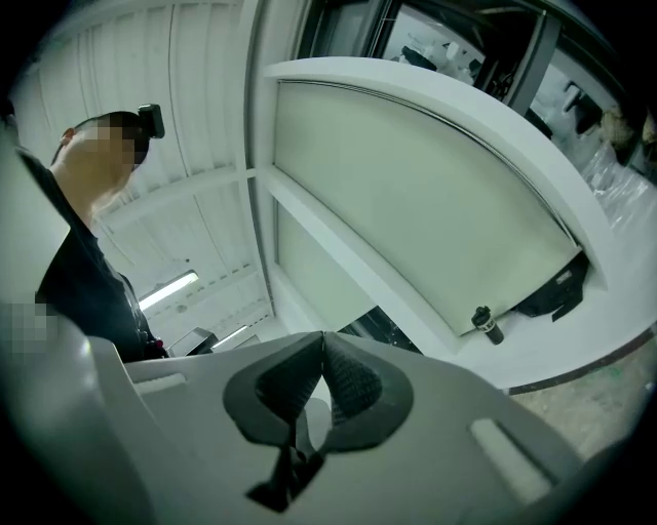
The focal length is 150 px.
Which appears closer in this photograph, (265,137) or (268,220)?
(265,137)

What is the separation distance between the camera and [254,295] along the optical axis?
135.49 inches

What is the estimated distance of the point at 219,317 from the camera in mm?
2999

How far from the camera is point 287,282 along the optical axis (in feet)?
7.980

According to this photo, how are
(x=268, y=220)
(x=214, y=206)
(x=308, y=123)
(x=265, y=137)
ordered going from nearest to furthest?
(x=308, y=123), (x=265, y=137), (x=214, y=206), (x=268, y=220)

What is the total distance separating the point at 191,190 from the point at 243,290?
2.410 meters

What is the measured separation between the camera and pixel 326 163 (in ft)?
2.847

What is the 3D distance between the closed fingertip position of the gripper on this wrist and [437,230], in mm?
703

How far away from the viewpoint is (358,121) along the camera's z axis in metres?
0.602

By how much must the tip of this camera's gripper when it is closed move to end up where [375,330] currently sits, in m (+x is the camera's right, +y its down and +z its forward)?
(0.484, 0.696, 1.354)

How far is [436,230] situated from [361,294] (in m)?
0.791

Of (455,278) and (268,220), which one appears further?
(268,220)

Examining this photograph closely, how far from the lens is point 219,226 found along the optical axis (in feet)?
5.405

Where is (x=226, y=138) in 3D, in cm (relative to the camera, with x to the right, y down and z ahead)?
(-92.8, -108.2, 103.9)

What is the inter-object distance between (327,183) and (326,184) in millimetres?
11

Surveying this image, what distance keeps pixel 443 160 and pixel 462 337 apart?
88.8cm

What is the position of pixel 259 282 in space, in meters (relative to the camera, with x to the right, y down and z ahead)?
(-1.461, 0.521, 3.065)

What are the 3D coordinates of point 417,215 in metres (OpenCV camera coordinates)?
(0.402, -0.191, 0.631)

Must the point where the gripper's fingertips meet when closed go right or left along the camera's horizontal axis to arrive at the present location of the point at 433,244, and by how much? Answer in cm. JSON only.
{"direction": "right", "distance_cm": 48.6}

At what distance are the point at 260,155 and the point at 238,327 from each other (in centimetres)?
433.8

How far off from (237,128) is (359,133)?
3.384 feet

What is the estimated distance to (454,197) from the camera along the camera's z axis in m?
0.485

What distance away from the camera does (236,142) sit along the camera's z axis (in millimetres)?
1004

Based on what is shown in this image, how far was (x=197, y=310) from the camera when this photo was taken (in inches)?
90.49

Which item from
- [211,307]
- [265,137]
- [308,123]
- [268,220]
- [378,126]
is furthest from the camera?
[211,307]

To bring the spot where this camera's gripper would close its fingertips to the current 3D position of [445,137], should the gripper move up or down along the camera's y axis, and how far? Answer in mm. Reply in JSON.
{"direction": "up", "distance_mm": 505}

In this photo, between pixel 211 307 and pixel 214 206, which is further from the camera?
pixel 211 307
